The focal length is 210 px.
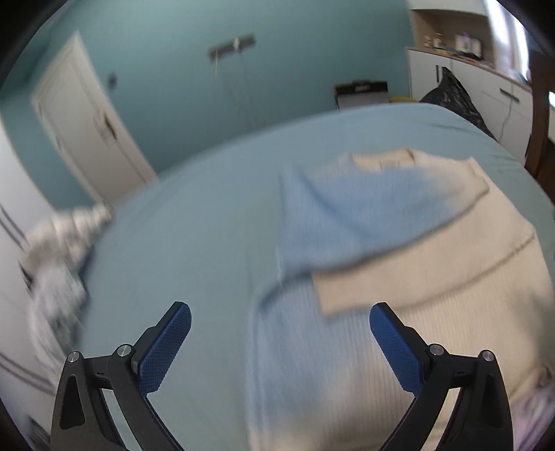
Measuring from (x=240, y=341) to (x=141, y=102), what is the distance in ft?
6.082

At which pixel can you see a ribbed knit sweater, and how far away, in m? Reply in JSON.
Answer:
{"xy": [433, 263], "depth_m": 0.250}

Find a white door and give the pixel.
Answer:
[83,117]

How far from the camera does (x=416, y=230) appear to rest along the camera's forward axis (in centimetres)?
29.2

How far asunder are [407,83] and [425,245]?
5.689ft

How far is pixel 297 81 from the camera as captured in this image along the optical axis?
1.217 meters

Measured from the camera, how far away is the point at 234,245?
0.376 m

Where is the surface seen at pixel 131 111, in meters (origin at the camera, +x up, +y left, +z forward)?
(1.053, 1.214, 1.208)

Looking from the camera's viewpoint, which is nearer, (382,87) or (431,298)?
(431,298)

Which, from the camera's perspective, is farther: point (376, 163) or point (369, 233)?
point (376, 163)

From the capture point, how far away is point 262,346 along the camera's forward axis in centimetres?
25.3

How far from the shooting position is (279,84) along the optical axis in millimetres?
1232

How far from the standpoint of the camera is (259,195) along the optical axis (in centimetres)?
44.8

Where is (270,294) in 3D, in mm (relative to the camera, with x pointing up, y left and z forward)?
(-77, 13, 296)

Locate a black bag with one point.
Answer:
[454, 97]

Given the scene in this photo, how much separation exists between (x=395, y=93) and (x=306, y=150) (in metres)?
1.444

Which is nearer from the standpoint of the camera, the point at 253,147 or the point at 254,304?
the point at 254,304

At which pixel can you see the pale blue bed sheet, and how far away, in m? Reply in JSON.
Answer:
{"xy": [194, 243], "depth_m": 0.410}

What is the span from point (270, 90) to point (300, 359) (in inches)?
62.76

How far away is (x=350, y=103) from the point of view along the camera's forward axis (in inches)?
49.83

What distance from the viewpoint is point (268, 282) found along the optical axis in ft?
1.013
